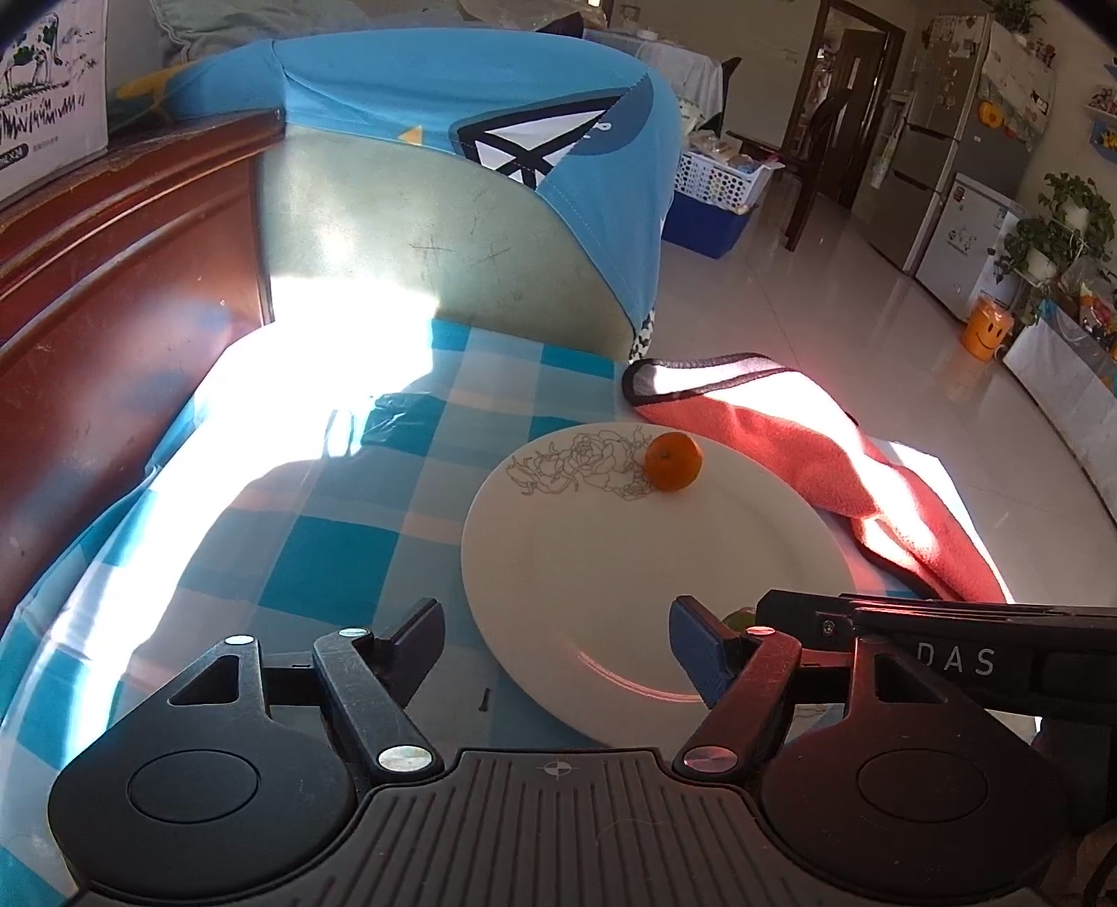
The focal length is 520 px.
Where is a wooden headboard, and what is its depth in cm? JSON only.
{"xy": [145, 237], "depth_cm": 20.1}
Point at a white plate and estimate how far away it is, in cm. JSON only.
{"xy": [576, 559], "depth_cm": 24.8}
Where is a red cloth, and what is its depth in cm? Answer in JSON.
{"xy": [766, 411], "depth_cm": 34.1}
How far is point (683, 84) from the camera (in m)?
1.758
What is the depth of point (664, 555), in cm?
26.0
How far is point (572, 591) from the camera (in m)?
0.234
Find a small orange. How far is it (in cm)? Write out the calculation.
Pixel: (672, 461)
Endpoints: (651, 483), (693, 440)
Apparent size = sqrt((693 - 651)**2 + (483 - 440)**2) = 60 px
Real size ~ 3.4 cm
Depth = focal length * real size / apparent size = 520 * 3.4 / 60 = 29.5 cm
